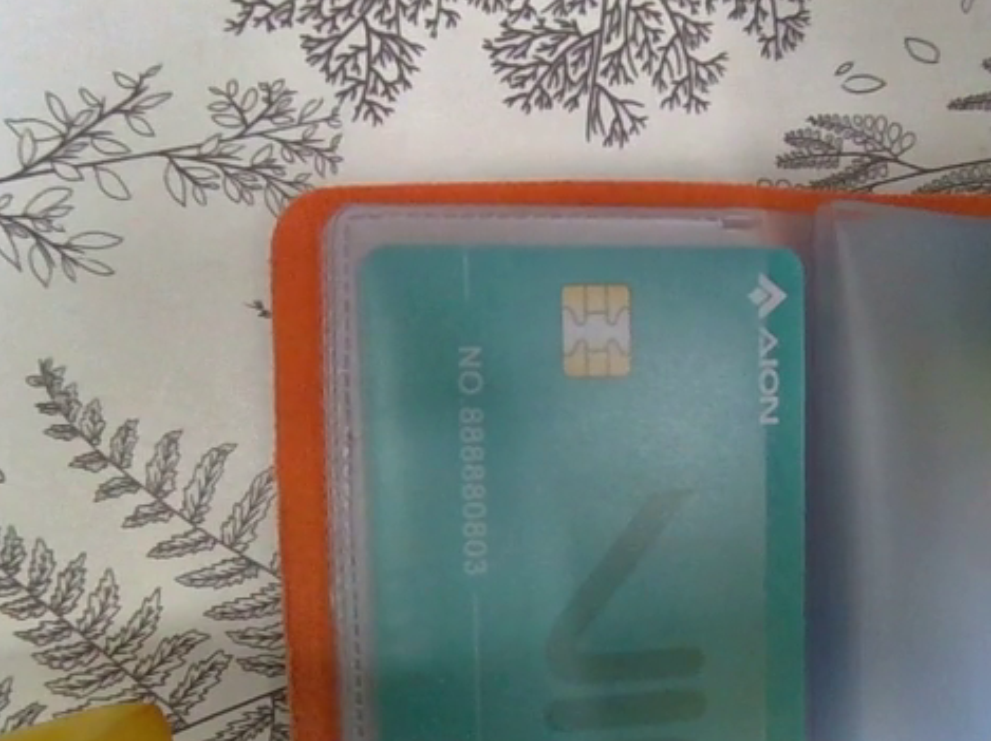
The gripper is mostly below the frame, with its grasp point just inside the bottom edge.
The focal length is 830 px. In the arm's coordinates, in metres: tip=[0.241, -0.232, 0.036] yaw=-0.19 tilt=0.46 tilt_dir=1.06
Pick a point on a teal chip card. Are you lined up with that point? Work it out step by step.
Teal chip card: pixel (582, 564)
Spot straight below the gripper: (570, 707)
Gap right in the image ≈ 0.002 m
Gap up in the image ≈ 0.019 m
Image right, in the arm's axes = (cos(yaw), sin(yaw)) = (cos(-0.19), sin(-0.19)) = (0.982, -0.189)
Image up, in the arm's axes = (-sin(yaw), cos(yaw)) = (0.189, 0.982)
Move = gap right · image right + gap up · image up = 0.002 · (0.982, -0.189) + 0.019 · (0.189, 0.982) = (0.006, 0.018) m
Target = tip + move = (0.241, -0.232) + (0.006, 0.018) = (0.247, -0.214) m
Distance to move = √(0.006² + 0.018²) = 0.019 m
Lined up (within 0.02 m)? 0.019 < 0.02, so yes
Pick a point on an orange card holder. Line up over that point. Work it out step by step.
Orange card holder: pixel (301, 564)
Spot straight below the gripper: (570, 707)
Gap right in the image ≈ -0.034 m
Gap up in the image ≈ 0.018 m
Image right, in the arm's axes = (cos(yaw), sin(yaw)) = (cos(-0.19), sin(-0.19)) = (0.982, -0.189)
Image up, in the arm's axes = (-sin(yaw), cos(yaw)) = (0.189, 0.982)
Move = gap right · image right + gap up · image up = -0.034 · (0.982, -0.189) + 0.018 · (0.189, 0.982) = (-0.030, 0.024) m
Target = tip + move = (0.241, -0.232) + (-0.030, 0.024) = (0.211, -0.208) m
Distance to move = √((-0.030)² + 0.024²) = 0.038 m
Lined up before moving (within 0.02 m)? 0.038 ≥ 0.02, so no
